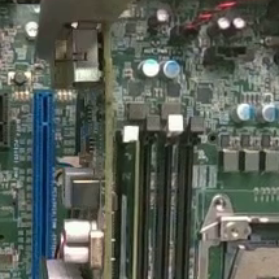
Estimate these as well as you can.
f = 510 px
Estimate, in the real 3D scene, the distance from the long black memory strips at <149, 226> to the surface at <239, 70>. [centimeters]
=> It comes to 8.8 cm.
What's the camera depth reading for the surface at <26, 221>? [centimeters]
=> 24.1 cm.
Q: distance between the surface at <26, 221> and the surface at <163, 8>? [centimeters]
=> My estimate is 12.2 cm.
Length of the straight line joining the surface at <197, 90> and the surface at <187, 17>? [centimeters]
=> I get 3.5 cm.
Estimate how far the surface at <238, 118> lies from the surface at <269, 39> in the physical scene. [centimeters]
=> Around 4.2 cm.
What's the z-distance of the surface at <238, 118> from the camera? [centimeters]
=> Roughly 25.9 cm.
